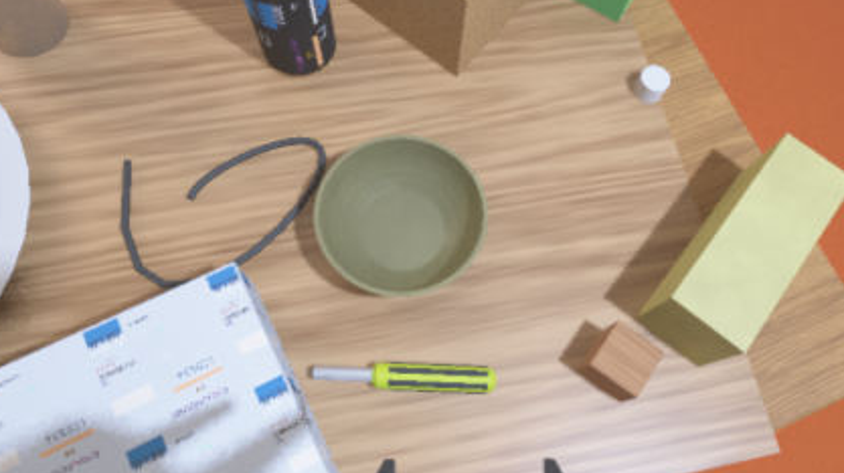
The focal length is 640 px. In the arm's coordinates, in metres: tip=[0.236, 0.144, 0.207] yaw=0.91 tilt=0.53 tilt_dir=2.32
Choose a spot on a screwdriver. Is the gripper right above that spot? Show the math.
Screwdriver: at (415, 376)
Spot straight below the gripper: (436, 460)
Error right in the image ~ -0.013 m
Error up in the image ~ 0.047 m
Image right, in the arm's axes = (cos(yaw), sin(yaw)) = (cos(0.91), sin(0.91)) = (0.614, 0.790)
Image up, in the arm's axes = (-sin(yaw), cos(yaw)) = (-0.790, 0.614)
Move = error right * image right + error up * image up = -0.013 * (0.614, 0.790) + 0.047 * (-0.790, 0.614) = (-0.045, 0.019) m
New position = tip + move = (0.236, 0.144) + (-0.045, 0.019) = (0.191, 0.163) m
Distance to move = sqrt((-0.045)**2 + 0.019**2) = 0.049 m
Lined up (within 0.02 m)? 0.049 >= 0.02, so no
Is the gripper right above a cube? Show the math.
Cube: at (620, 362)
Spot straight below the gripper: (436, 460)
Error right in the image ~ 0.106 m
Error up in the image ~ 0.054 m
Image right, in the arm's axes = (cos(yaw), sin(yaw)) = (cos(0.91), sin(0.91)) = (0.614, 0.790)
Image up, in the arm's axes = (-sin(yaw), cos(yaw)) = (-0.790, 0.614)
Move = error right * image right + error up * image up = 0.106 * (0.614, 0.790) + 0.054 * (-0.790, 0.614) = (0.022, 0.117) m
New position = tip + move = (0.236, 0.144) + (0.022, 0.117) = (0.258, 0.261) m
Distance to move = sqrt(0.022**2 + 0.117**2) = 0.119 m
Lined up (within 0.02 m)? 0.119 >= 0.02, so no
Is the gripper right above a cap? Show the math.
Cap: at (652, 83)
Spot straight below the gripper: (436, 460)
Error right in the image ~ 0.154 m
Error up in the image ~ 0.255 m
Image right, in the arm's axes = (cos(yaw), sin(yaw)) = (cos(0.91), sin(0.91)) = (0.614, 0.790)
Image up, in the arm's axes = (-sin(yaw), cos(yaw)) = (-0.790, 0.614)
Move = error right * image right + error up * image up = 0.154 * (0.614, 0.790) + 0.255 * (-0.790, 0.614) = (-0.107, 0.278) m
New position = tip + move = (0.236, 0.144) + (-0.107, 0.278) = (0.129, 0.422) m
Distance to move = sqrt((-0.107)**2 + 0.278**2) = 0.298 m
Lined up (within 0.02 m)? 0.298 >= 0.02, so no
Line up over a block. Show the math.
Block: at (745, 253)
Spot straight below the gripper: (436, 460)
Error right in the image ~ 0.177 m
Error up in the image ~ 0.114 m
Image right, in the arm's axes = (cos(yaw), sin(yaw)) = (cos(0.91), sin(0.91)) = (0.614, 0.790)
Image up, in the arm's axes = (-sin(yaw), cos(yaw)) = (-0.790, 0.614)
Move = error right * image right + error up * image up = 0.177 * (0.614, 0.790) + 0.114 * (-0.790, 0.614) = (0.019, 0.210) m
New position = tip + move = (0.236, 0.144) + (0.019, 0.210) = (0.255, 0.354) m
Distance to move = sqrt(0.019**2 + 0.210**2) = 0.211 m
Already lined up (within 0.02 m)? 0.211 >= 0.02, so no
